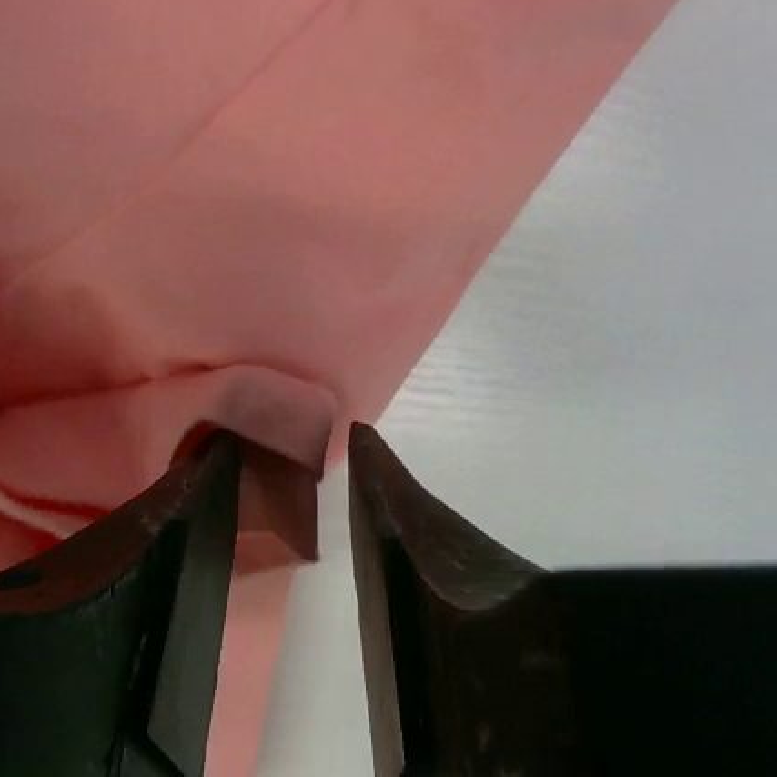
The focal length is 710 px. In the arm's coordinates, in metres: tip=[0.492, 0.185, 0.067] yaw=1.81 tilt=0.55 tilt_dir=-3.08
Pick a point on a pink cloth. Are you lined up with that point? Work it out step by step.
Pink cloth: at (99, 181)
Where the gripper would land: (295, 428)
Error right in the picture: about -0.035 m
Error up in the picture: about 0.052 m
Picture right, in the arm's axes = (cos(yaw), sin(yaw)) = (cos(1.81), sin(1.81)) = (-0.237, 0.972)
Picture up, in the arm's axes = (-sin(yaw), cos(yaw)) = (-0.972, -0.237)
Move = error right * picture right + error up * picture up = -0.035 * (-0.237, 0.972) + 0.052 * (-0.972, -0.237) = (-0.042, -0.046) m
New position = tip + move = (0.492, 0.185) + (-0.042, -0.046) = (0.450, 0.139) m
Length of the move = sqrt((-0.042)^2 + (-0.046)^2) = 0.062 m
Lined up (within 0.02 m)? 0.062 >= 0.02, so no
